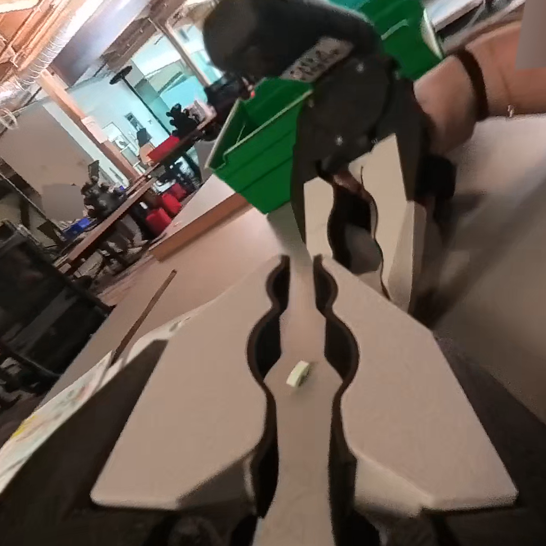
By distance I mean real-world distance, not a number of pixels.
1. What's the length of the vector from point (450, 384) to point (82, 499)? No need to be exact.
7 cm.
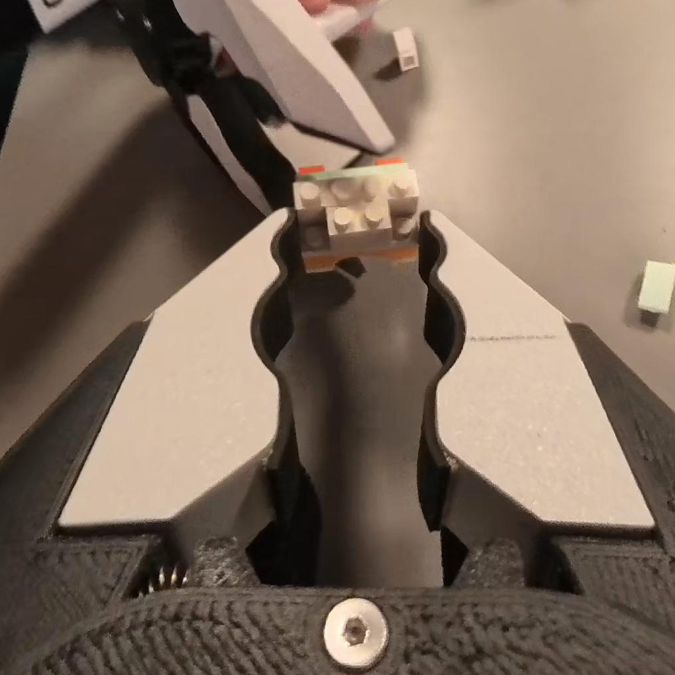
2. What's the length of the vector from point (365, 299) to point (440, 277)? No need to be exact.
8 cm.
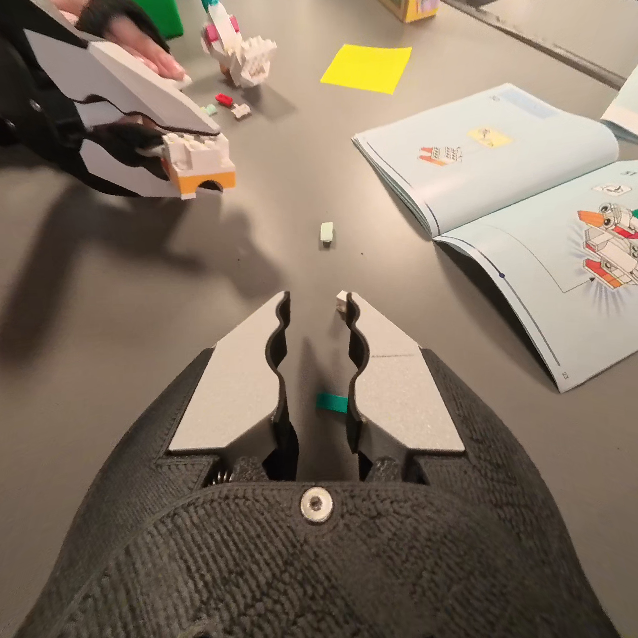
3. What's the length of the vector from point (379, 494) to point (163, 7)? No need to be exact.
50 cm.
